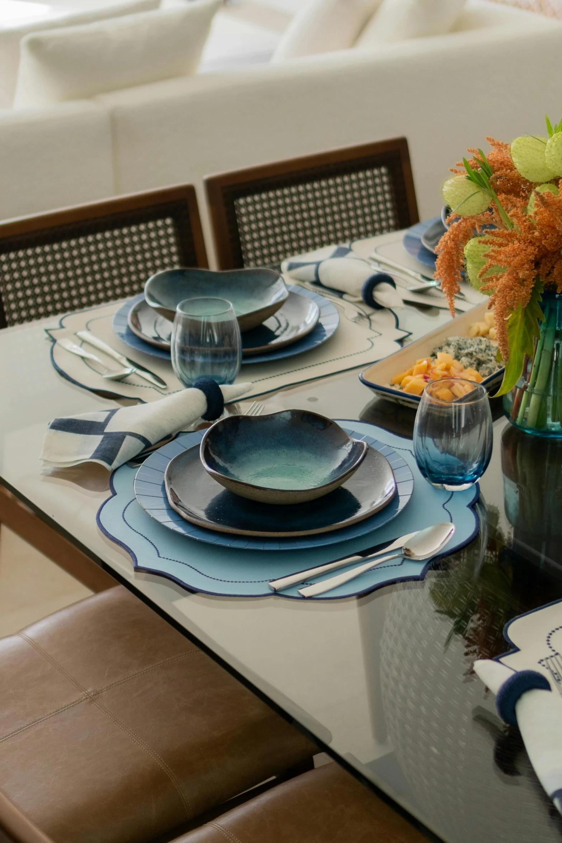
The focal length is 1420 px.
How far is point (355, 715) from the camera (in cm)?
131.3
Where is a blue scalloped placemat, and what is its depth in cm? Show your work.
Position in the image: (282, 563)
Edge pixels: (117, 543), (478, 522)
Apparent size = sqrt((478 - 117)^2 + (543 - 522)^2) = 362 px
Actual size ≈ 38.8 cm
Distance from the camera = focal length * actual size / apparent size = 1420 * 38.8 / 362 = 152.2 cm
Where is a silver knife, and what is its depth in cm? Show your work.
Position in the image: (336, 564)
Edge pixels: (270, 587), (417, 532)
Apparent size = sqrt((417 - 270)^2 + (587 - 532)^2) = 157 px
Actual size ≈ 16.3 cm
Distance from the camera = focal length * actual size / apparent size = 1420 * 16.3 / 157 = 147.4 cm
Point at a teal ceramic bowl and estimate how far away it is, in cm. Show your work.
Position in the image: (281, 455)
Edge pixels: (199, 454), (363, 457)
Apparent size = sqrt((363 - 199)^2 + (457 - 454)^2) = 164 px
Actual size ≈ 19.3 cm
Distance from the camera = focal length * actual size / apparent size = 1420 * 19.3 / 164 = 167.1 cm
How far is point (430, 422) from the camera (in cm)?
160.9
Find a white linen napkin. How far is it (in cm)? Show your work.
Position in the image: (131, 426)
Edge pixels: (41, 455), (249, 388)
Apparent size = sqrt((249 - 41)^2 + (455 - 388)^2) = 219 px
Actual size ≈ 26.5 cm
Distance from the camera = focal length * actual size / apparent size = 1420 * 26.5 / 219 = 171.8 cm
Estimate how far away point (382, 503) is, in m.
1.569
